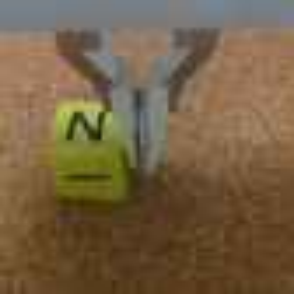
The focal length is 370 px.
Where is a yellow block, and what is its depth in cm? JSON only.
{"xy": [85, 159], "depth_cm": 16.3}
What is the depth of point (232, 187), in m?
0.189
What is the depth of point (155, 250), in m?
0.167
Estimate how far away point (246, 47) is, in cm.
27.0
